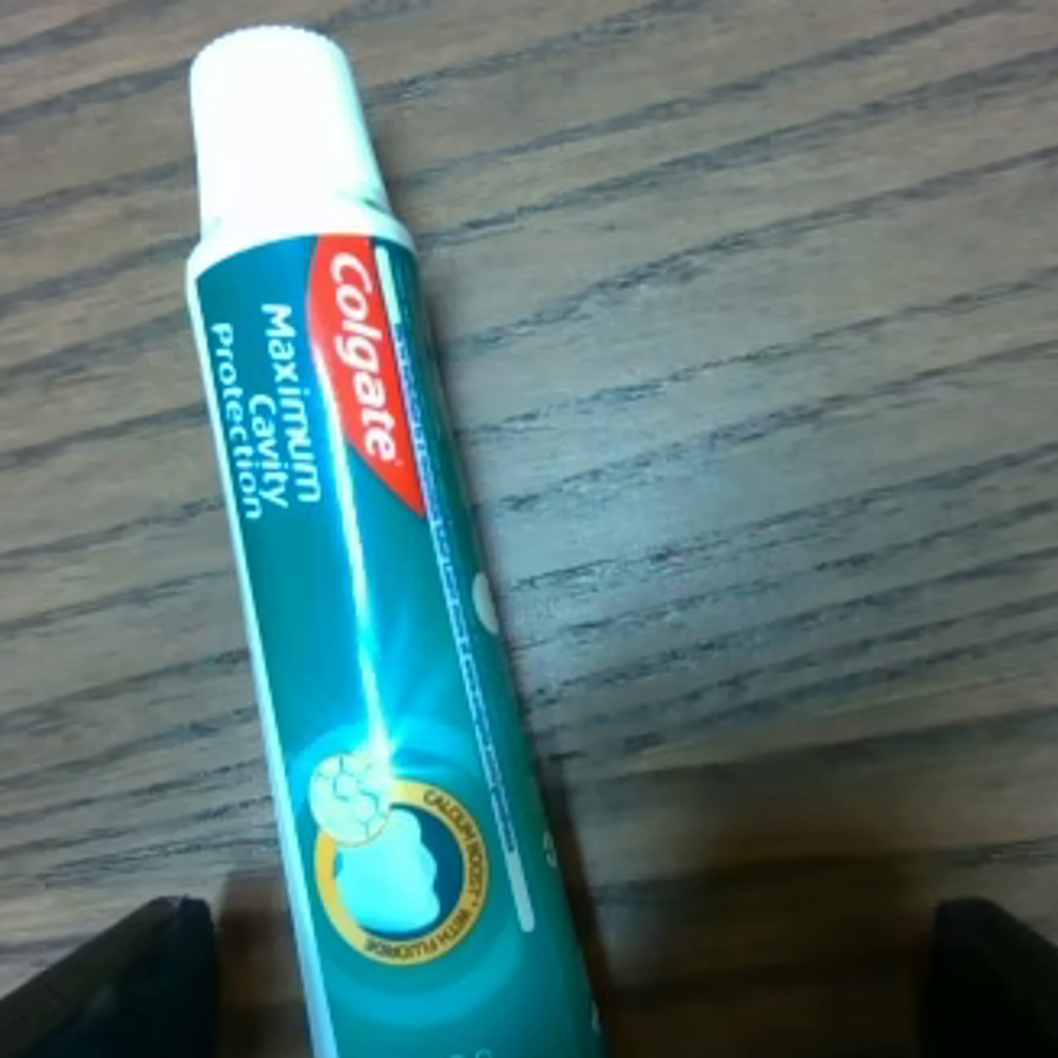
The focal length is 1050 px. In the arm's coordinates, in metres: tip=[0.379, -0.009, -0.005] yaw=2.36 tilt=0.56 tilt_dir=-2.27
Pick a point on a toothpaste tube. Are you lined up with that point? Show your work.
Toothpaste tube: at (457, 1049)
Going straight down, the gripper lands at: (551, 963)
Offset right in the picture: about -0.007 m
Offset up in the picture: about -0.006 m
Picture right, in the arm's axes = (cos(yaw), sin(yaw)) = (cos(2.36), sin(2.36)) = (-0.710, 0.704)
Picture up, in the arm's axes = (-sin(yaw), cos(yaw)) = (-0.704, -0.710)
Move = offset right * picture right + offset up * picture up = -0.007 * (-0.710, 0.704) + (-0.006) * (-0.704, -0.710) = (0.009, -0.001) m
Target = tip + move = (0.379, -0.009) + (0.009, -0.001) = (0.388, -0.010) m
Distance to move = sqrt(0.009^2 + (-0.001)^2) = 0.009 m
Lined up (within 0.02 m)? 0.009 < 0.02, so yes
